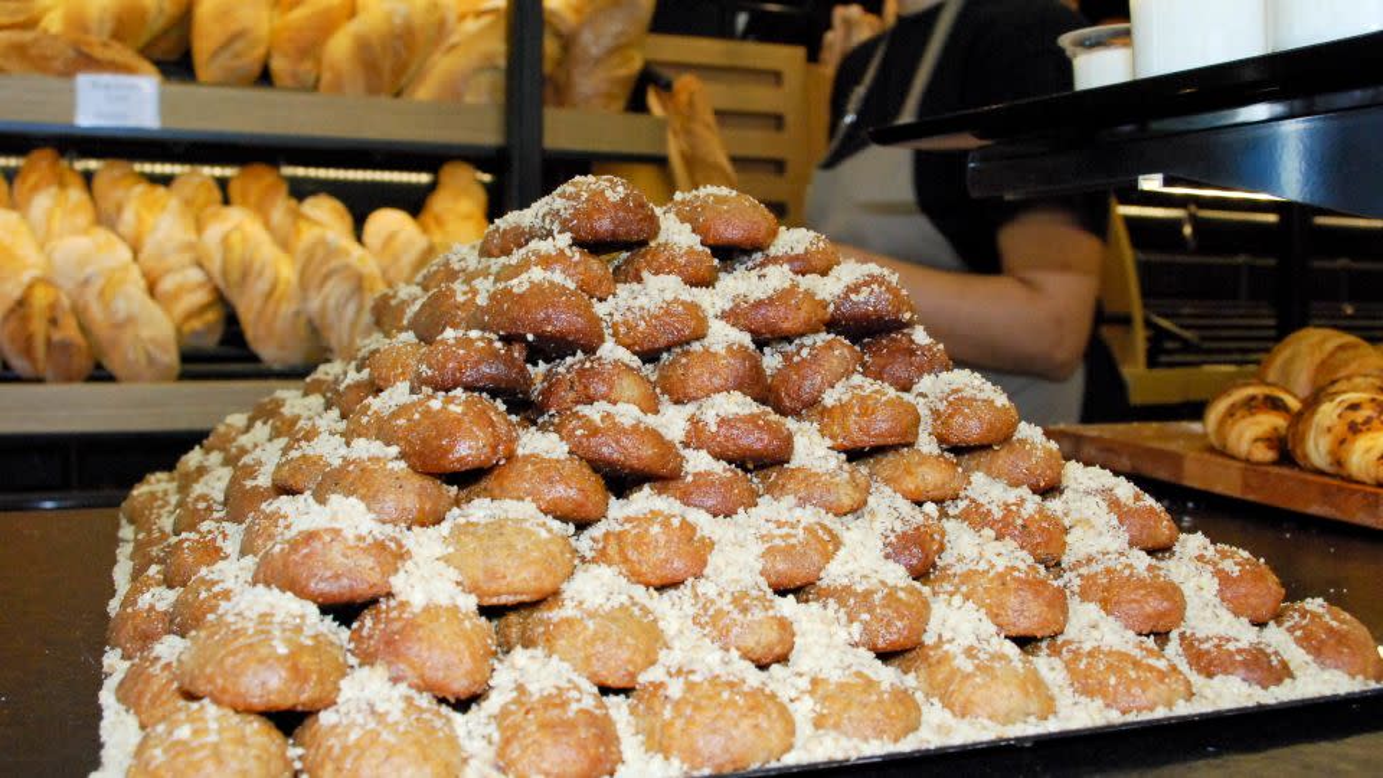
Input: Before the grasp: does the loaf of bread located at [172, 262] fit within a 0.2 meters grip aperture?
[a] Yes
[b] No
Output: [a]
Input: How long does the white price label measure from end to end?
[a] 0.16 meters
[b] 0.11 meters
[c] 0.08 meters
Output: [b]
Input: Find the depth of the loaf of bread located at [172, 262].
[a] 0.59 meters
[b] 1.26 meters
[c] 2.70 meters
Output: [c]
Input: I'd like the distance from the camera to the white price label.
[a] 2.50 meters
[b] 1.51 meters
Output: [a]
